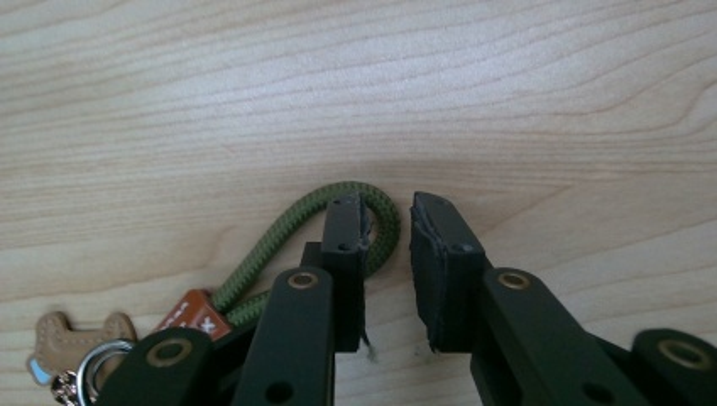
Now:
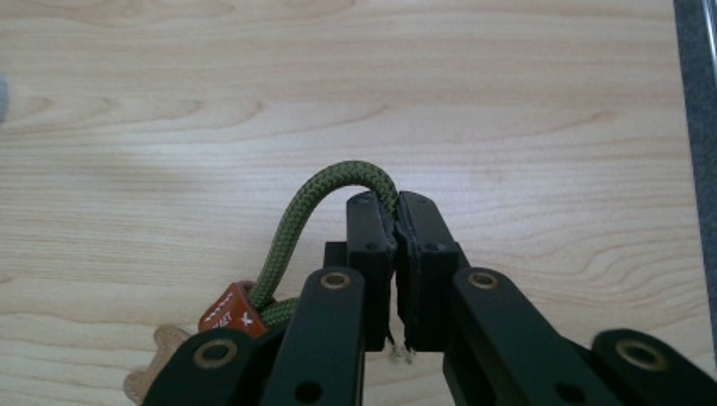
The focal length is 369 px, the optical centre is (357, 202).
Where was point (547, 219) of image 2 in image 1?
[620, 43]
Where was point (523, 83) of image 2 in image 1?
out of view
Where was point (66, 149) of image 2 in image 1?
out of view
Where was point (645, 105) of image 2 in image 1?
out of view
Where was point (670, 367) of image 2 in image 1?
on the gripper
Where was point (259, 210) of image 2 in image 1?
[173, 114]
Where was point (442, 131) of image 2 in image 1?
out of view
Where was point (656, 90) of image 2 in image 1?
out of view
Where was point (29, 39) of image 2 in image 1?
out of view
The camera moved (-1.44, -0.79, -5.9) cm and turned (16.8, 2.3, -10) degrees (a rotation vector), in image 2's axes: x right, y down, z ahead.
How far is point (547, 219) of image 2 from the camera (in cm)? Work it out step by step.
Same point in image 1: (620, 43)
Lens distortion: small
With the camera's turn undone = (620, 43) rotated by (-16.8, -2.3, 10) degrees = (596, 203)
Disparity in x = 596 - 547 = 49 px
Pixels from centre = 596 - 357 = 239 px
Depth = (focal length · move right - pixels from centre · move ahead) / disparity = (369 · (-1.44) - 239 · (-5.9)) / 49 = (-531.36 - (-1410.1)) / 49 = 878.74 / 49 = 17.9 cm
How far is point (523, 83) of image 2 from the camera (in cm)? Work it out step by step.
Same point in image 1: out of view, so can't triangulate
Depth ≈ 18.8 cm
